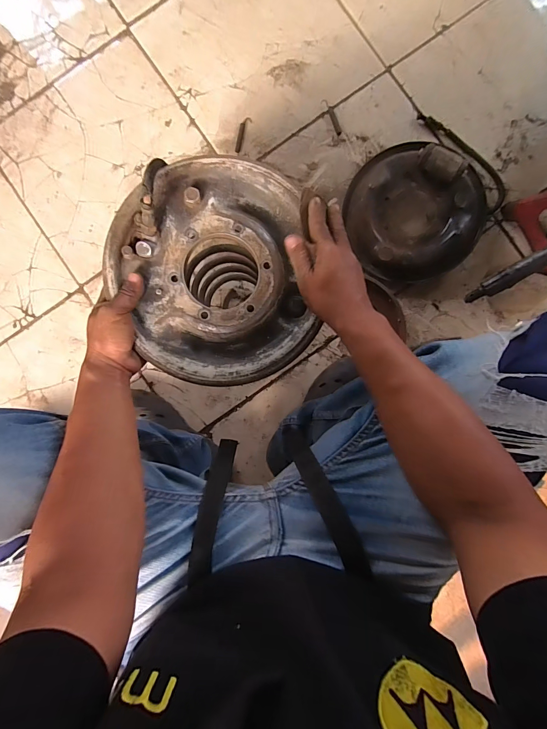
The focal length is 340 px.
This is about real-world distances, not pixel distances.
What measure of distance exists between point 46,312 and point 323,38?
839 mm

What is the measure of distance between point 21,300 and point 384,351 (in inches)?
31.27

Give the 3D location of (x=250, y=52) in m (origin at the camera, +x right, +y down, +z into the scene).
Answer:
(-0.050, -0.663, 0.716)

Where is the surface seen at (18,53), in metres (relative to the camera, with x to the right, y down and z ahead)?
(-0.554, -0.677, 0.732)

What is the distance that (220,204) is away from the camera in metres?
0.42

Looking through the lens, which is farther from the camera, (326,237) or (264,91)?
(264,91)

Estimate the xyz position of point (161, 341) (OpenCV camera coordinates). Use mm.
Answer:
(-139, -29, 417)

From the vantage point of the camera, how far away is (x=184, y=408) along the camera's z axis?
0.72 m

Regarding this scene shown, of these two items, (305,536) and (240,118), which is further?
(240,118)

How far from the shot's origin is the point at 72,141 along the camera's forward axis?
0.73 metres

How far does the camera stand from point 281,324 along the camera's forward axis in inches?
16.97

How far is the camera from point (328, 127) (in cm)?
71.6

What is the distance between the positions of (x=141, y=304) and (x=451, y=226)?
60.2 cm

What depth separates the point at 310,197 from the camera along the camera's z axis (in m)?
0.40

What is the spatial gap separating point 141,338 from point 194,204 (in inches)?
6.86

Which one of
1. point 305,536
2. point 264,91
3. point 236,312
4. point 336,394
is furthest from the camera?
point 264,91

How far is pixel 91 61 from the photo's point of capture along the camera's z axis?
0.73 meters

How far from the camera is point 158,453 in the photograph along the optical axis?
54.2 cm

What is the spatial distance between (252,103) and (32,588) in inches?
34.30

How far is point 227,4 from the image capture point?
71.4cm

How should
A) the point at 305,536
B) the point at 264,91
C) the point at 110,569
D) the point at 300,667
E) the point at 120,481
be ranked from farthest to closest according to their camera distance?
the point at 264,91 > the point at 305,536 > the point at 120,481 > the point at 110,569 > the point at 300,667

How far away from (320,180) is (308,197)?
0.38m

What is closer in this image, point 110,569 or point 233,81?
point 110,569
